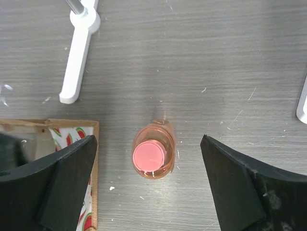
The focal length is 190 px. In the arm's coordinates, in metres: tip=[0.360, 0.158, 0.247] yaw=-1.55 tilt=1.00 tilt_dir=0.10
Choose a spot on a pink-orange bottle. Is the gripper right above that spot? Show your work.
Pink-orange bottle: pixel (152, 155)
Spot straight below the gripper: (153, 140)
Gap right in the image ≈ 0.000 m
Gap up in the image ≈ -0.014 m
Image right, in the arm's axes = (cos(yaw), sin(yaw)) = (cos(-1.55), sin(-1.55)) = (0.021, -1.000)
Image up, in the arm's axes = (-sin(yaw), cos(yaw)) = (1.000, 0.021)
Move = gap right × image right + gap up × image up = 0.000 × (0.021, -1.000) + (-0.014) × (1.000, 0.021) = (-0.014, 0.000) m
Goal = tip + move = (0.360, 0.158) + (-0.014, 0.000) = (0.346, 0.158) m
Length of the move = √((-0.014)² + 0.000²) = 0.014 m
Lined up (within 0.02 m)? 0.014 < 0.02, so yes
